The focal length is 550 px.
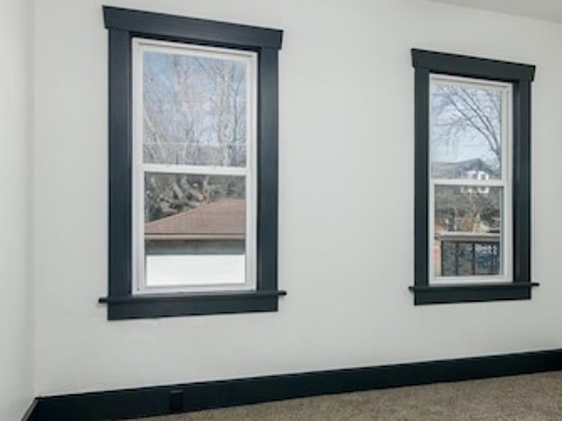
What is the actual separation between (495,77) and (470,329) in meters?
1.88

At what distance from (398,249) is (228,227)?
1156 mm

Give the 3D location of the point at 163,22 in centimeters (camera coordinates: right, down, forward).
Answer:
(-67, -110, 337)

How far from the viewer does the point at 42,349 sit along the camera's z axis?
10.5 ft

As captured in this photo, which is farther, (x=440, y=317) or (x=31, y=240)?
(x=440, y=317)

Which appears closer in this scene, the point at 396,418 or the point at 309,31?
the point at 396,418

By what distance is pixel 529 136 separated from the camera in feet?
13.0

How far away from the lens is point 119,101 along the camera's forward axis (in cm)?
331

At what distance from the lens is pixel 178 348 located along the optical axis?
334 centimetres

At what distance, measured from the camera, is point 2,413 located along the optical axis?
247cm

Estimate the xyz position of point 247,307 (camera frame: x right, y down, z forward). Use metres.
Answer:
(-0.19, 0.61, 3.43)

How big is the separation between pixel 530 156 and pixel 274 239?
82.9 inches

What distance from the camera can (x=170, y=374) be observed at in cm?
333

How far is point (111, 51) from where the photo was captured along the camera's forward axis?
3310 mm

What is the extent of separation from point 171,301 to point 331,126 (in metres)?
1.49

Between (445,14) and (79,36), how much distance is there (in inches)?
94.4

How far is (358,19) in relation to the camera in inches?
145

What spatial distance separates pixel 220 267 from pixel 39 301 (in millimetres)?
1003

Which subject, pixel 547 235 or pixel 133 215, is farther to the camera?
pixel 547 235

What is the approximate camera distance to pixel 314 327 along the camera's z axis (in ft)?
11.6

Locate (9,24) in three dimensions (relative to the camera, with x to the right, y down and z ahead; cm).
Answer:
(-119, -82, 266)
